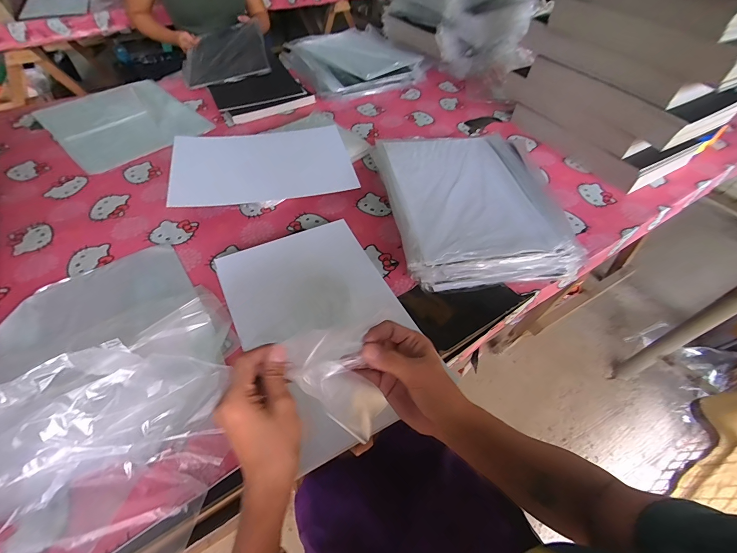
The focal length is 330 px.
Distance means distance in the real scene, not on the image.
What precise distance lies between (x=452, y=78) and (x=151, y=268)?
1116 millimetres

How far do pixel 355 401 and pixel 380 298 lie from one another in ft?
0.772

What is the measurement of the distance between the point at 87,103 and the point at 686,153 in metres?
1.683

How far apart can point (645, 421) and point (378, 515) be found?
1.476m

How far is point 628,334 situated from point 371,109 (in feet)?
5.317

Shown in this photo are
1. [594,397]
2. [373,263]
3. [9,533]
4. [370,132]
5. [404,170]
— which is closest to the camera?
[9,533]

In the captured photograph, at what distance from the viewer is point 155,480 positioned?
400 mm

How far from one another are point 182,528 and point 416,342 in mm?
343

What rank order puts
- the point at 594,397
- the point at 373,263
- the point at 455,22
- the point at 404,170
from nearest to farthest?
the point at 373,263 → the point at 404,170 → the point at 455,22 → the point at 594,397

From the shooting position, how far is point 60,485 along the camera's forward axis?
1.296ft

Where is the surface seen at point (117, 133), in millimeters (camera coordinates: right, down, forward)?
(-664, -378, 875)

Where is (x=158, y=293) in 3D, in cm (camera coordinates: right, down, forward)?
(-36.5, 2.9, 57.5)

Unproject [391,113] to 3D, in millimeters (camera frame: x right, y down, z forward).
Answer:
(71, -502, 1019)

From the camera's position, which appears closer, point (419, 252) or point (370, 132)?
point (419, 252)

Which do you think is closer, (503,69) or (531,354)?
(503,69)

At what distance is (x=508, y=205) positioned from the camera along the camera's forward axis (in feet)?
2.172

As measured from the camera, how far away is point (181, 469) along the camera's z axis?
1.337ft

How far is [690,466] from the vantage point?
3.846 ft

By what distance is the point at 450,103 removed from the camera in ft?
3.471

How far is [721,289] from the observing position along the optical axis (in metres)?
1.637

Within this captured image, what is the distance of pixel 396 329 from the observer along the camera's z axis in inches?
13.59

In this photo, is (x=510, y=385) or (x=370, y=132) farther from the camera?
(x=510, y=385)

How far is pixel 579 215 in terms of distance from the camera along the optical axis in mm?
748
